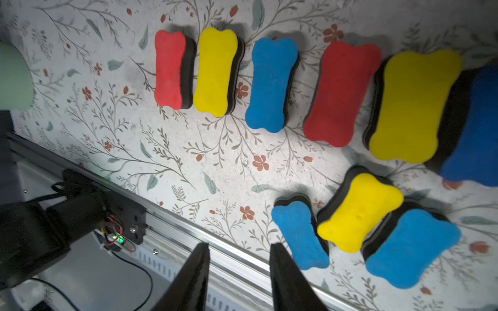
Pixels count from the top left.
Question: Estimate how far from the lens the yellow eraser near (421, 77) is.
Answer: 0.115 metres

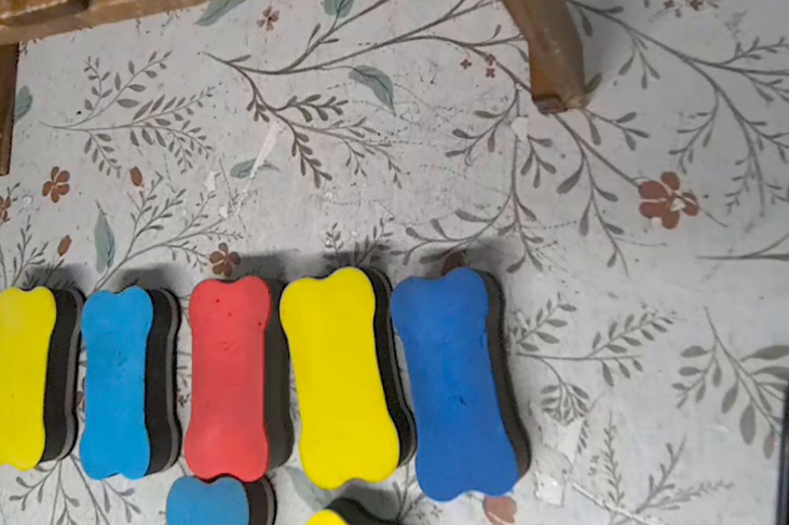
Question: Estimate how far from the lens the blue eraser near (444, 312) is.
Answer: 0.256 metres

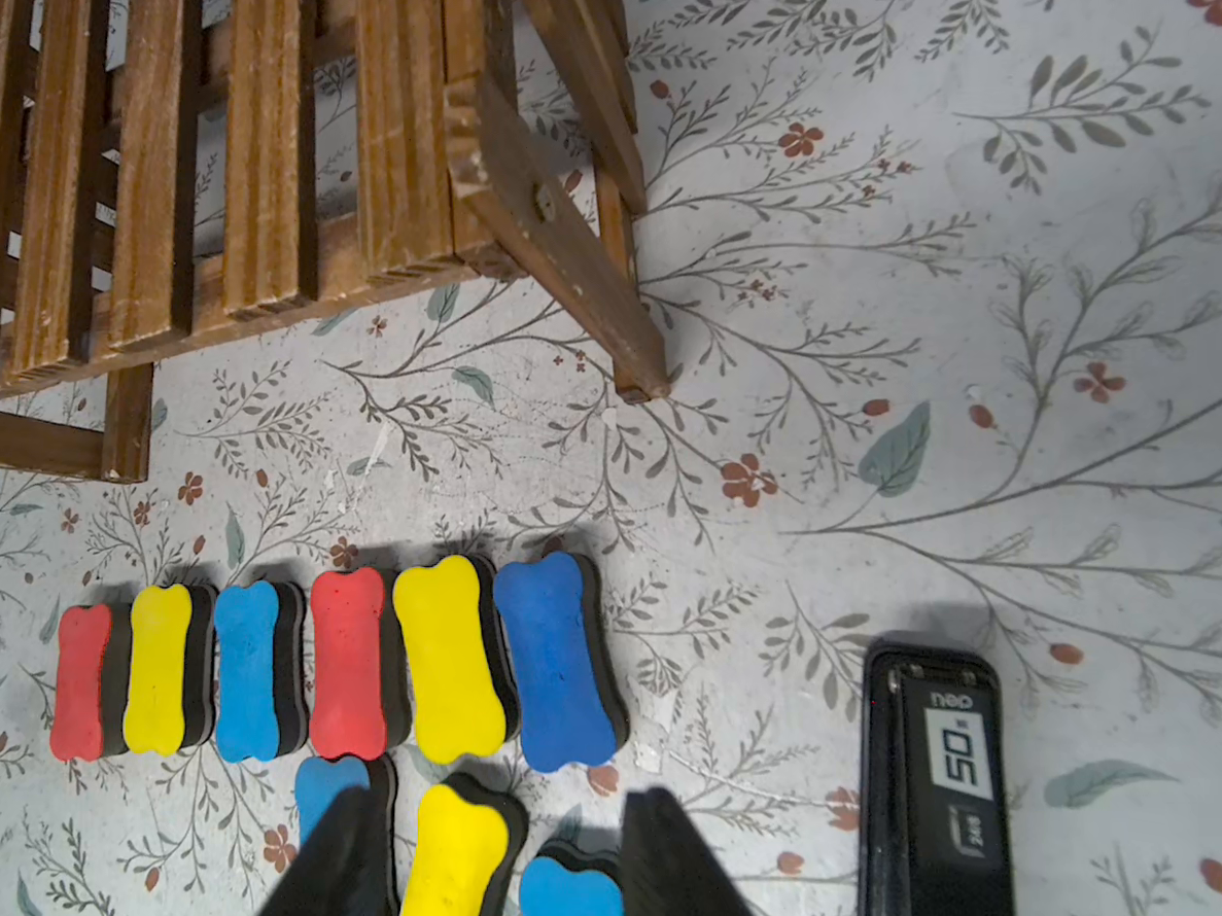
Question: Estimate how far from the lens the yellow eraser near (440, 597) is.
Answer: 0.281 metres

